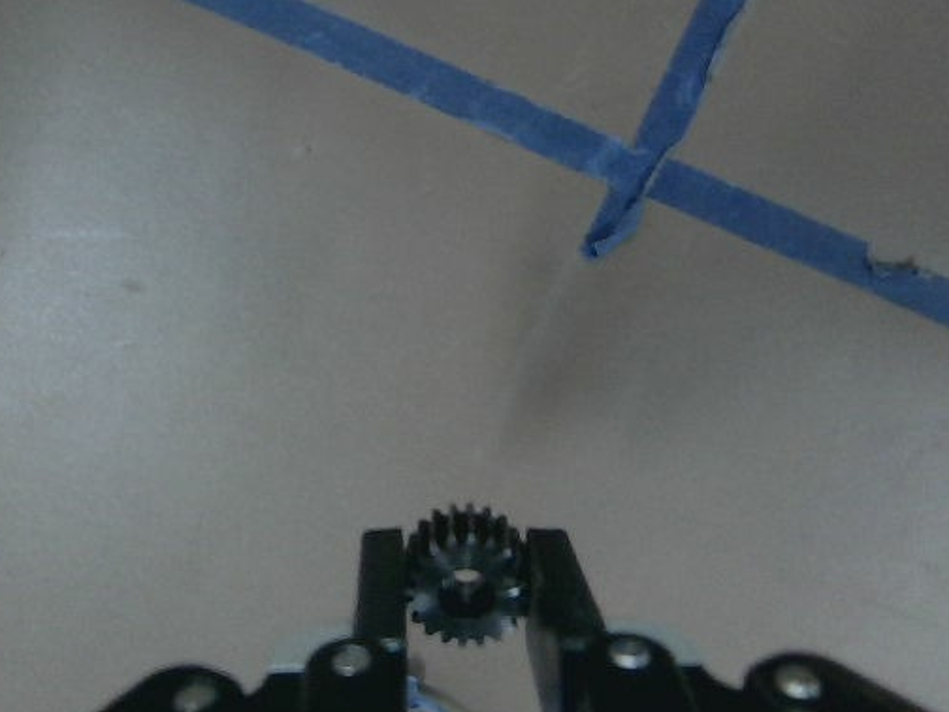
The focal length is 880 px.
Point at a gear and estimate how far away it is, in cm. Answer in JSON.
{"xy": [464, 552], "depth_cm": 14.3}
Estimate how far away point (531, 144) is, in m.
0.19
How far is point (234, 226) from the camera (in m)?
0.20
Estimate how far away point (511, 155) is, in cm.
19.5
